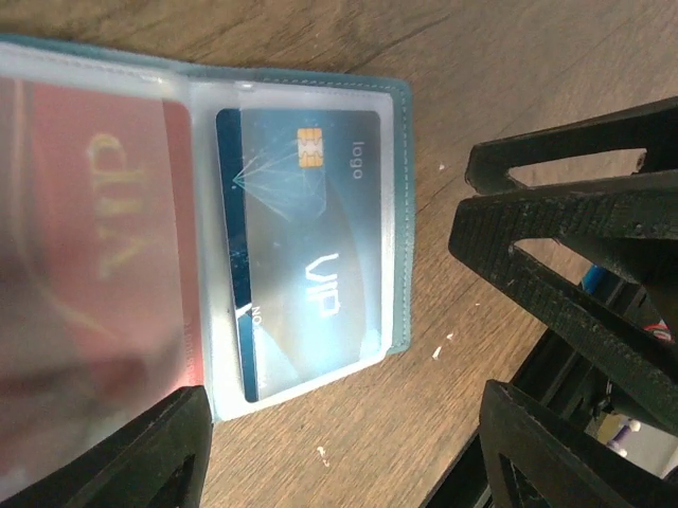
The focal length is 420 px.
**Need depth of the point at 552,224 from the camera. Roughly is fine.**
That's 0.09 m.

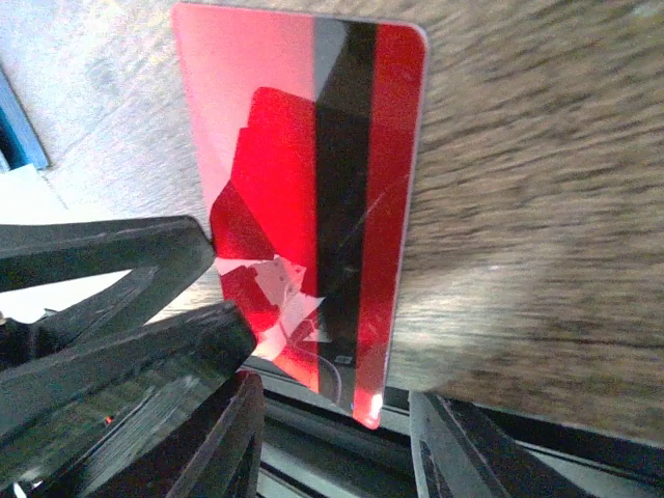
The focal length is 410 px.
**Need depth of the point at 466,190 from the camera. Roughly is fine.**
That's 0.05 m.

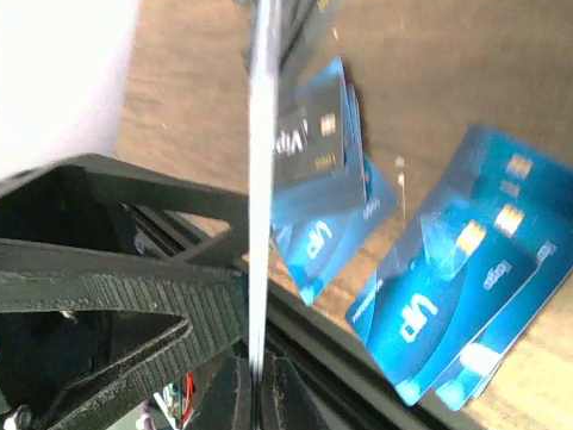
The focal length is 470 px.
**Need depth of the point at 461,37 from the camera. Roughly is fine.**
That's 0.21 m.

